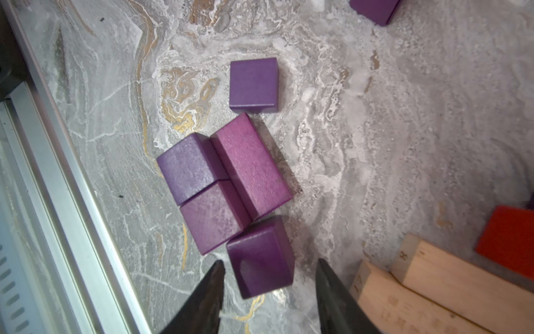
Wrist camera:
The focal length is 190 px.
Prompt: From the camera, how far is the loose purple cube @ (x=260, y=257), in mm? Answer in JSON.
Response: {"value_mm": 99}

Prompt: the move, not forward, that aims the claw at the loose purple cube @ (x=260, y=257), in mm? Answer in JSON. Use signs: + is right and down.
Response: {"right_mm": -4, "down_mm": -2}

